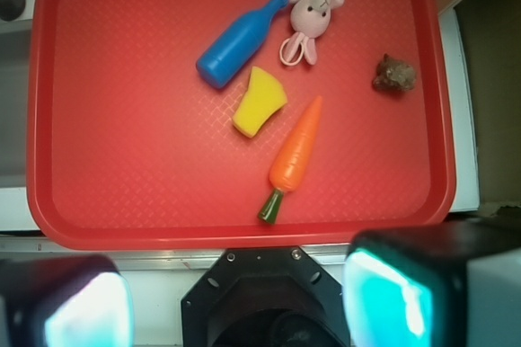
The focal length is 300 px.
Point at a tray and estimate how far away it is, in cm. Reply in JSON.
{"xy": [129, 175], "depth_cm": 28.4}
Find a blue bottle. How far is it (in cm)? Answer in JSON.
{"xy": [236, 42], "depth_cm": 26.7}
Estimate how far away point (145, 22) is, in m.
0.291
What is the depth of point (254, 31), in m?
0.271
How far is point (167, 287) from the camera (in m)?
0.290
